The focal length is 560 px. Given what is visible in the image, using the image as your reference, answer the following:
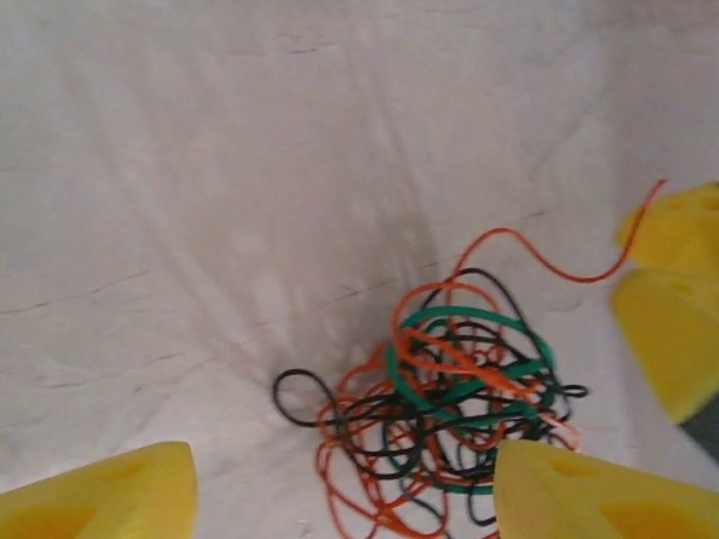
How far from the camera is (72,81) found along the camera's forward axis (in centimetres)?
13.3

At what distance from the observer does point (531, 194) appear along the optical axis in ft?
0.764

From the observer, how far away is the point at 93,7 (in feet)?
0.436

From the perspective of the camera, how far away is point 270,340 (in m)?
0.178

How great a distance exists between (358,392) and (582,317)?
0.128m

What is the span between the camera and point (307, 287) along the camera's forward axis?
18.2 cm

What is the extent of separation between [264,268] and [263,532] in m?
0.091

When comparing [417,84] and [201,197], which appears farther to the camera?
[417,84]

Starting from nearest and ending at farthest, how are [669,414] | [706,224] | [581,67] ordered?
[669,414]
[706,224]
[581,67]

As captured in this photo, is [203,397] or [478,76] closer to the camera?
[203,397]

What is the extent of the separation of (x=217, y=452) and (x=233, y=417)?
0.012 metres

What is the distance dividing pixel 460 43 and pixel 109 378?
0.159 meters

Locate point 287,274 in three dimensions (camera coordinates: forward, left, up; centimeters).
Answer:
(17.7, 2.3, -0.2)

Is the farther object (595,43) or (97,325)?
(595,43)

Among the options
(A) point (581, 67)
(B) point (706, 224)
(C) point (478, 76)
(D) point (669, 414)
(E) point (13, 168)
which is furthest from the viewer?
(A) point (581, 67)

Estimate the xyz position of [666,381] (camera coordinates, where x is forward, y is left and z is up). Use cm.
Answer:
(15.2, -8.2, -3.0)

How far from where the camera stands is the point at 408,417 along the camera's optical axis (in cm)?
18.8

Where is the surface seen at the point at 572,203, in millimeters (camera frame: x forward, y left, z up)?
(249, -94, 29)

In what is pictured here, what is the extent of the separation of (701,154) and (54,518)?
333 millimetres

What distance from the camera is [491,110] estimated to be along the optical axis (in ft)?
0.695

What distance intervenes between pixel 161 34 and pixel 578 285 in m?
0.206

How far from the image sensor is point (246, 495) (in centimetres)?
18.4

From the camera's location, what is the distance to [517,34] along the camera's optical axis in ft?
0.695
